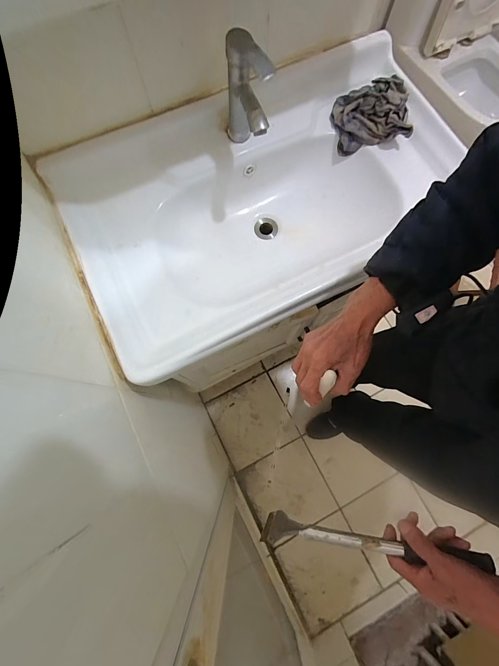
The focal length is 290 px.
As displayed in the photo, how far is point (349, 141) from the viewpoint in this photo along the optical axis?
0.663m

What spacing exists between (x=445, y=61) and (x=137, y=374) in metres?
1.661

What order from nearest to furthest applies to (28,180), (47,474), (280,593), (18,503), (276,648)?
(18,503), (47,474), (28,180), (276,648), (280,593)

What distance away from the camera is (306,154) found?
0.673 meters

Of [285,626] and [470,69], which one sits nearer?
[285,626]

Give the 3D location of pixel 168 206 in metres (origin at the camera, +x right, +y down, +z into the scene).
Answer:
(-0.169, -0.263, 0.614)

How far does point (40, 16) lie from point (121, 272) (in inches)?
13.04

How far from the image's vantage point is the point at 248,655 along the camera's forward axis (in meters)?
0.832

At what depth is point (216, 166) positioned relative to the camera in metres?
0.629

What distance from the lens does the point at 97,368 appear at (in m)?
0.423

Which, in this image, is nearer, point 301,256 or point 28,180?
point 28,180

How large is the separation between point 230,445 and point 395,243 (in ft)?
3.404

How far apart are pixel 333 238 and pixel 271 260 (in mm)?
175

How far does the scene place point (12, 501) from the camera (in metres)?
0.195

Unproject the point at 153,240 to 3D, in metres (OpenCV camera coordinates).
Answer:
(-0.197, -0.189, 0.603)

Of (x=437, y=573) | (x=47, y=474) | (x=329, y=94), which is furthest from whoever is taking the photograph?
(x=329, y=94)

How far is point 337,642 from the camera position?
971 mm

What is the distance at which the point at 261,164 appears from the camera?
657 millimetres

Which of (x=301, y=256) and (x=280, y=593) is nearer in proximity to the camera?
(x=301, y=256)

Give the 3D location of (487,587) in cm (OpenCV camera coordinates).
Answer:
(25.5, 27.2, 31.4)

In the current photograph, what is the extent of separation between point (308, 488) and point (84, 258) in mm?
1118

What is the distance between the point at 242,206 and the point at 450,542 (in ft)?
2.332

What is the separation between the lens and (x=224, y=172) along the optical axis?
643 mm
